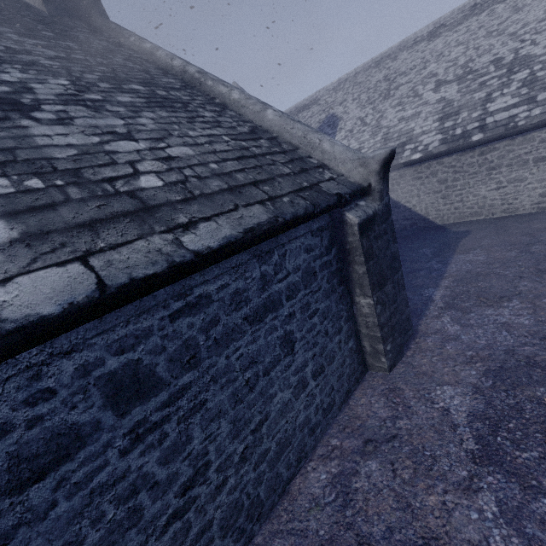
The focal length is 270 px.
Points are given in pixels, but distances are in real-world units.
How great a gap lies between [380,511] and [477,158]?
11817mm

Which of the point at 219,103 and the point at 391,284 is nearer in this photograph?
the point at 391,284

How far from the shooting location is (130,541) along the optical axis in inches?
77.3

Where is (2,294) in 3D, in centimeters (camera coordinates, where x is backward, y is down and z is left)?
(-153, 12, 152)

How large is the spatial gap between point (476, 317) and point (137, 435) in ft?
18.5

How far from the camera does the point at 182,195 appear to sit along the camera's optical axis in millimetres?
2703

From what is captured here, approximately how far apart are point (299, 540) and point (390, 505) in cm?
94

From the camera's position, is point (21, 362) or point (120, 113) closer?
point (21, 362)

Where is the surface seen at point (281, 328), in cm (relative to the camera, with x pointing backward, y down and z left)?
(-310, 62, -9)

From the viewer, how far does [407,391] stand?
391cm

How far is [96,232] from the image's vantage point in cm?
206

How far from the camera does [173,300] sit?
7.30ft

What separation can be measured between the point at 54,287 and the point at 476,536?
12.3 feet

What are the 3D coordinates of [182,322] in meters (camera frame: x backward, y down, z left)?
(-2.28, 0.41, 0.75)

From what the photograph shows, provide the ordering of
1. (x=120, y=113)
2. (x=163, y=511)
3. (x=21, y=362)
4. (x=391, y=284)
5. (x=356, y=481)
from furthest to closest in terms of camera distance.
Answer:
(x=391, y=284)
(x=120, y=113)
(x=356, y=481)
(x=163, y=511)
(x=21, y=362)

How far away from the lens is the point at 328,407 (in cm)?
371

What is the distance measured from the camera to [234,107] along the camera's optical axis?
4996 millimetres

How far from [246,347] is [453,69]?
15.6 m

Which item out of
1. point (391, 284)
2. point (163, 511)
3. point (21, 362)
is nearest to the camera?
point (21, 362)

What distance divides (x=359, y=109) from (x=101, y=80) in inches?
574

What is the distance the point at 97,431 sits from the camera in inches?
72.2

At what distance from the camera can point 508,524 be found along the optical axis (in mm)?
2305
